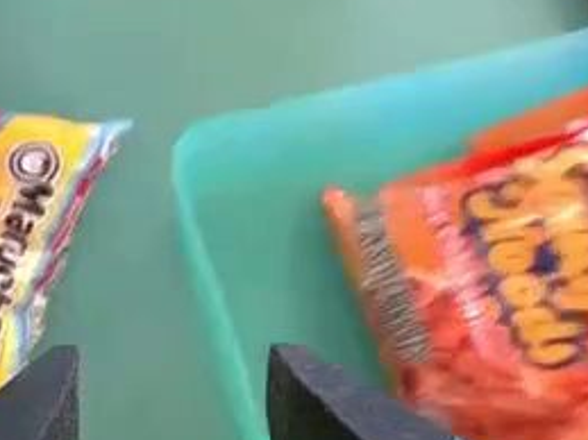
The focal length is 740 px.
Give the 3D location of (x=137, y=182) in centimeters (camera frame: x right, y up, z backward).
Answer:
(-7.2, 1.7, -33.3)

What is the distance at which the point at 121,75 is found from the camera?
0.348 metres

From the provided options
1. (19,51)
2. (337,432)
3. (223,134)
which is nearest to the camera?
(337,432)

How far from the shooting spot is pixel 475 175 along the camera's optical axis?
1.038 feet

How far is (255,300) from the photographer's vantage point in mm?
328

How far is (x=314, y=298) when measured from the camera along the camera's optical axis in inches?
13.22

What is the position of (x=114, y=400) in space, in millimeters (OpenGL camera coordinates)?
(-75, -75, -299)

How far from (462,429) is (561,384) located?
0.126ft

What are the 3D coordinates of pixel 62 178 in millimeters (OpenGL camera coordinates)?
(-92, 17, -286)

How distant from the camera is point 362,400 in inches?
3.52

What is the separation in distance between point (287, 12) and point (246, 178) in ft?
0.309

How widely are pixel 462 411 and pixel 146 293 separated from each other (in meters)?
0.134

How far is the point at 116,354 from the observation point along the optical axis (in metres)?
0.305

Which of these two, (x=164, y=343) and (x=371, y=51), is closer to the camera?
(x=164, y=343)

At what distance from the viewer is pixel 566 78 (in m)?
0.352

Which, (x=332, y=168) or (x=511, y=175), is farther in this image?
(x=332, y=168)

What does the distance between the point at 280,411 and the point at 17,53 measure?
28.9cm

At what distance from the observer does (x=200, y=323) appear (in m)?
0.320

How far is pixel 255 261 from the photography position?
0.334 meters

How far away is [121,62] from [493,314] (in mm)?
198

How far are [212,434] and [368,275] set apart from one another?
92 mm

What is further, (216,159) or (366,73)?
(366,73)

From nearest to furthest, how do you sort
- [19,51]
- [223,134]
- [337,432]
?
[337,432]
[223,134]
[19,51]
